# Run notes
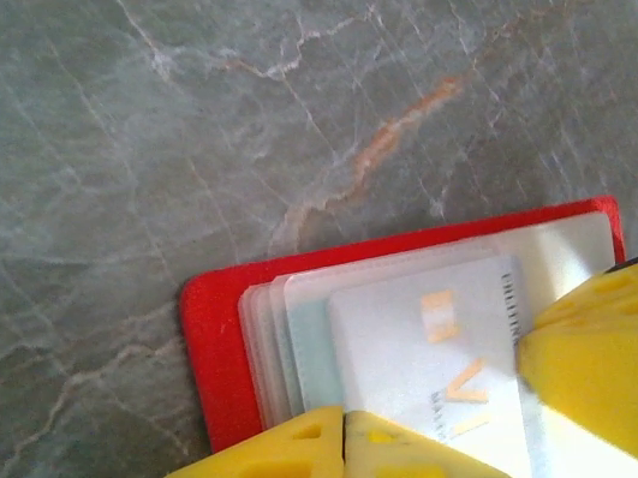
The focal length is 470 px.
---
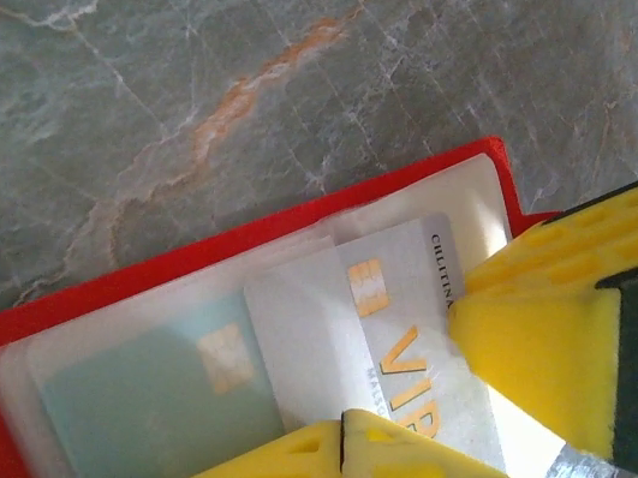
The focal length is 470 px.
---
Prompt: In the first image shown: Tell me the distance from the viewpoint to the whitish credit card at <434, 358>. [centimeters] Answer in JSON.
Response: {"answer_cm": 11}

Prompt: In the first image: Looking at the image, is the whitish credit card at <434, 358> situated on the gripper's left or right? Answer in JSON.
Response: {"answer": "right"}

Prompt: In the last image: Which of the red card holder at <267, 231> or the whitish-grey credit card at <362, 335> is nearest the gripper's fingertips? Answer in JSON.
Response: {"answer": "whitish-grey credit card"}

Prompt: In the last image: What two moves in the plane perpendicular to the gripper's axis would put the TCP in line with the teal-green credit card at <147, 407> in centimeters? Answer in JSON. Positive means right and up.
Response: {"right_cm": -3, "up_cm": 2}

